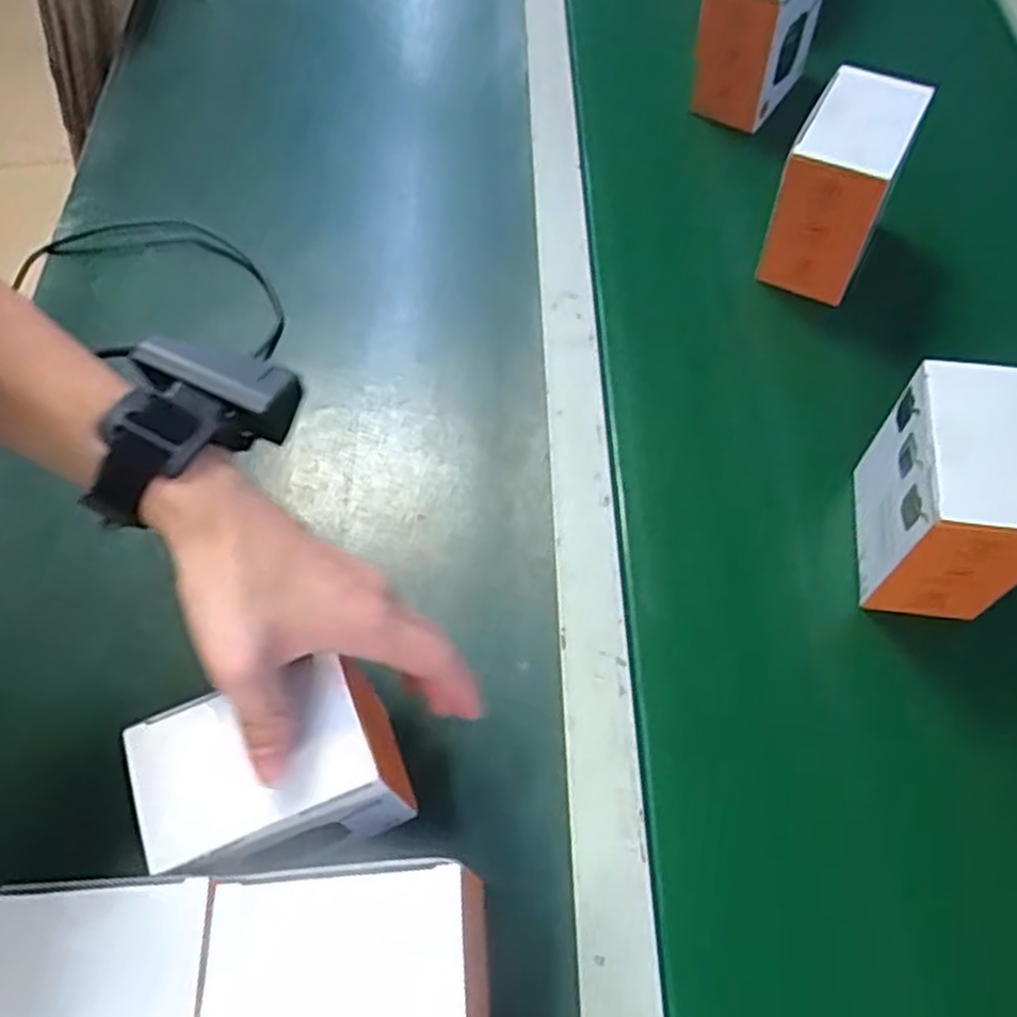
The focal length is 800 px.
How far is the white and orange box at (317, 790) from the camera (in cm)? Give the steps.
Opposite edges: (131, 795), (395, 738)
True span ≈ 12.8 cm
Span in the image = √((395 − 131)² + (795 − 738)²) = 270 px
Depth = focal length × true span ÷ span in the image = 800 × 12.8 ÷ 270 = 37.9 cm
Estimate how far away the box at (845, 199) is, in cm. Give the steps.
Opposite edges: (883, 74), (787, 292)
True span ≈ 16.4 cm
Span in the image = √((883 − 787)² + (292 − 74)²) = 238 px
Depth = focal length × true span ÷ span in the image = 800 × 16.4 ÷ 238 = 55.1 cm
